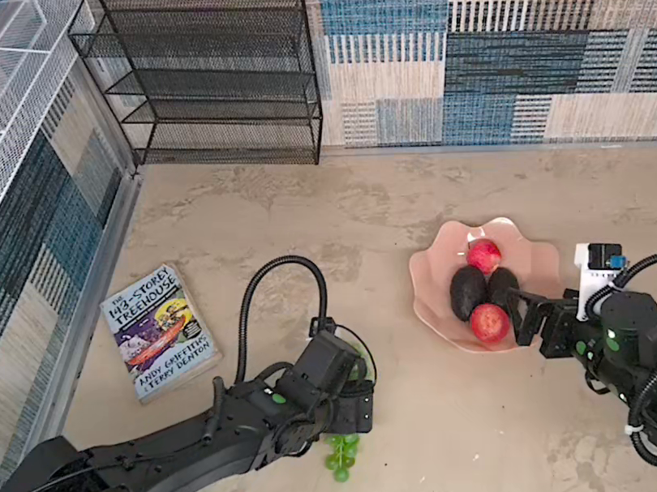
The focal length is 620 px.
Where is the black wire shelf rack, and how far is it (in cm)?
(195, 73), 112.9 cm
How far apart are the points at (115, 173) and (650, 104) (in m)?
1.077
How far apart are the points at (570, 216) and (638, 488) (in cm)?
47.9
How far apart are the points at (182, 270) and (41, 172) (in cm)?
26.8
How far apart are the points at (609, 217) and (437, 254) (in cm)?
34.7
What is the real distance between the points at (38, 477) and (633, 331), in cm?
51.7
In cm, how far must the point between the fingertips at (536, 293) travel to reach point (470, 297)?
15.5
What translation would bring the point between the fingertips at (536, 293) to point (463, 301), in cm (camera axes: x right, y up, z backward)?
-8.3, -3.3, -14.1
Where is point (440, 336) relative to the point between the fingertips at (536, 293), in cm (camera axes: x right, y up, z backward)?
-12.2, -7.9, -9.9
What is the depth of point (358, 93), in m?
1.172
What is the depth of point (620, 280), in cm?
69.3
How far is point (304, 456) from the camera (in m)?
0.764
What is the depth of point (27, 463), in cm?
45.1
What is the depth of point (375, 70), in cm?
113.4
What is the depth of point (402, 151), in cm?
127.2
